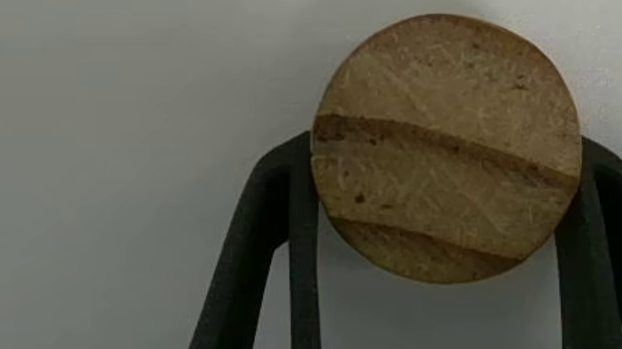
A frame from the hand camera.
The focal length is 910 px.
Query: Find the distance between the small tan striped cylinder and the camera. (Unit: mm) Digits only.
Result: 103
Query: Does the small tan striped cylinder measure less than 46 mm from side to side? Answer yes or no.
Result: Yes
